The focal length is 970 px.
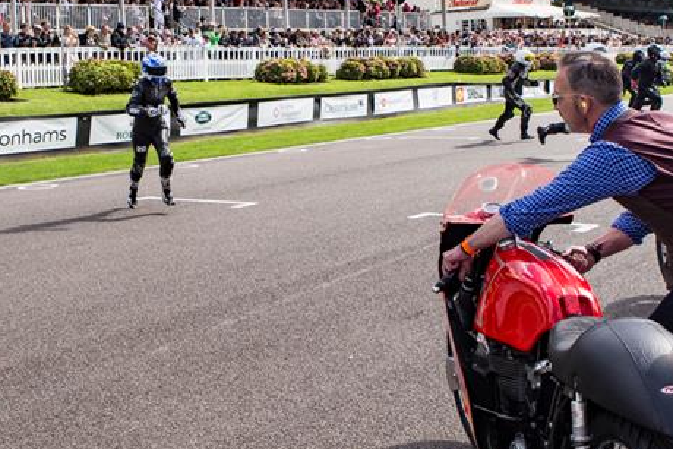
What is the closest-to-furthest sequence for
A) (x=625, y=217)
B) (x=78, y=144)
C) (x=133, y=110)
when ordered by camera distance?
(x=625, y=217), (x=133, y=110), (x=78, y=144)

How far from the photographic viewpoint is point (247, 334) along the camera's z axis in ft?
20.8

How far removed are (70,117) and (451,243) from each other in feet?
50.6

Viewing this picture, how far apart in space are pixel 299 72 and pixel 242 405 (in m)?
28.6

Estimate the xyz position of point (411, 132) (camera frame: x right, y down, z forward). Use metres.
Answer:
(1.72, -2.14, 22.49)

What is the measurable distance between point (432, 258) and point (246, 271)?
163cm

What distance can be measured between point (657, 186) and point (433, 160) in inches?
505

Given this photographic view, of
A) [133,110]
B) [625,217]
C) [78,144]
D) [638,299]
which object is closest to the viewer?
[625,217]

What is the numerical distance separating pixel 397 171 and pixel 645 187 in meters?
11.2

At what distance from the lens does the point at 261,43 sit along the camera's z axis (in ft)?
115

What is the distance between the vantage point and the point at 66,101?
23.7 meters

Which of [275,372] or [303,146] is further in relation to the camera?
[303,146]

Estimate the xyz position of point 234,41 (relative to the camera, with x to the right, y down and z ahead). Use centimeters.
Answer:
(-366, -659, 3432)

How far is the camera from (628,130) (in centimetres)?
359

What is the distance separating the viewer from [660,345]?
9.58ft

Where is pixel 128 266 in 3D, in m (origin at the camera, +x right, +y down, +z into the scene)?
(-1.83, 0.37, 8.42)

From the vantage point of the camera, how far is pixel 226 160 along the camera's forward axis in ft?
56.5

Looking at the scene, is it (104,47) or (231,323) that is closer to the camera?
(231,323)

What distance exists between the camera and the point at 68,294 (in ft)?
24.3

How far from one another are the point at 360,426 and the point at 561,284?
1781mm

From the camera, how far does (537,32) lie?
219 ft

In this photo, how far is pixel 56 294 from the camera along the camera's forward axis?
742 centimetres
